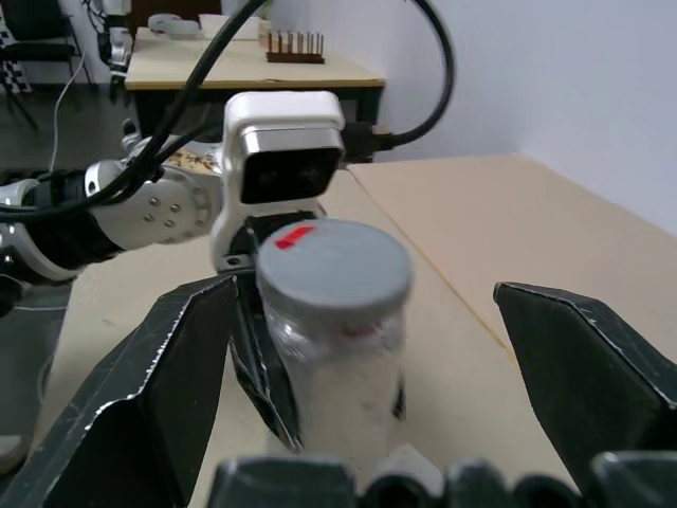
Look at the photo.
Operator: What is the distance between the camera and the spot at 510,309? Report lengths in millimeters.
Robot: It's roughly 97 millimeters from the lens.
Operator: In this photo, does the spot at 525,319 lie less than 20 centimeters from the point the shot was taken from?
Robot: yes
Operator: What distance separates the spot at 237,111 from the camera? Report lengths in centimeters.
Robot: I'd say 16.4 centimeters.
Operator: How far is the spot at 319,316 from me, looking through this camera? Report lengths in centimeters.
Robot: 11.0 centimeters, roughly.
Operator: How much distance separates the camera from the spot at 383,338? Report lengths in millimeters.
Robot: It's about 118 millimeters away.
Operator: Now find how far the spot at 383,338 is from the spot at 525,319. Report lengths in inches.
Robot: 1.6 inches or so.
